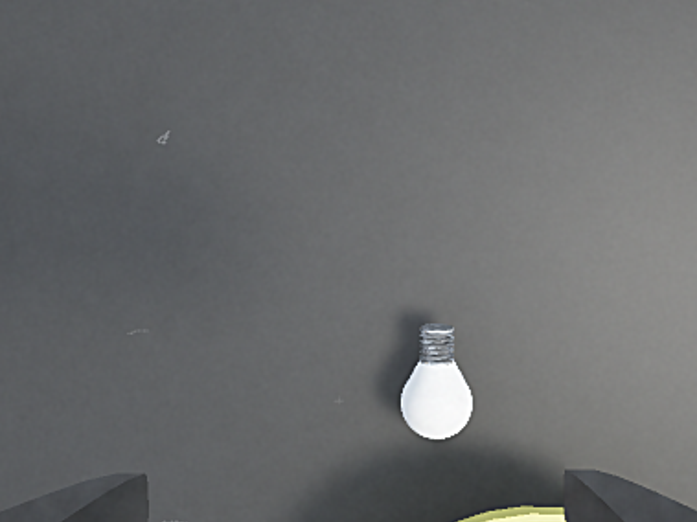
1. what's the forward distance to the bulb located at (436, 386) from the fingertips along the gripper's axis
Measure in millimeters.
approx. 132 mm
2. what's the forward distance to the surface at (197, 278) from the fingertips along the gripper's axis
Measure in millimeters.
approx. 155 mm
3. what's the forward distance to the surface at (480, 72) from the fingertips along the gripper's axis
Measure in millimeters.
approx. 155 mm
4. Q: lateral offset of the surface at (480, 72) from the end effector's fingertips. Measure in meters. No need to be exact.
right 0.04 m
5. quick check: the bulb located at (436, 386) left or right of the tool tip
right
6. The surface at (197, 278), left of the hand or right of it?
left
